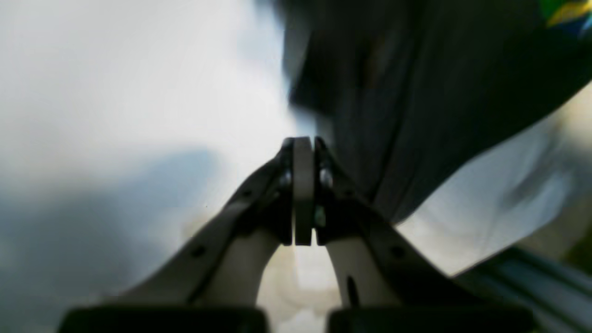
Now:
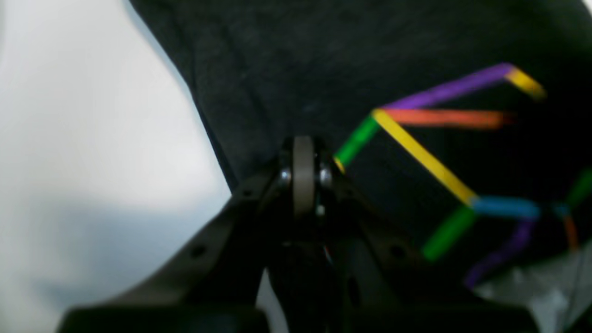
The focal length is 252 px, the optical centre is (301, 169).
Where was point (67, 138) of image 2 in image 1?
out of view
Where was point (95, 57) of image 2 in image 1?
out of view
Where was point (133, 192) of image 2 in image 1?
[161, 54]
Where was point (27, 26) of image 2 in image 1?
out of view
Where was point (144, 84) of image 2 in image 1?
out of view
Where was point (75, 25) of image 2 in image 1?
out of view
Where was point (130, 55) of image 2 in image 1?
out of view
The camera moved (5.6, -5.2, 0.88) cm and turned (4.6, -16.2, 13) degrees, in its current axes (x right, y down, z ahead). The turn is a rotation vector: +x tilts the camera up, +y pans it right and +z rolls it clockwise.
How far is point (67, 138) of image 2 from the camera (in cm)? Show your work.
Same point in image 1: out of view, so can't triangulate
Depth ≈ 15.8 cm
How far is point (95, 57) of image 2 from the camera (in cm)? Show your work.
Same point in image 1: out of view, so can't triangulate
Depth ≈ 15.2 cm
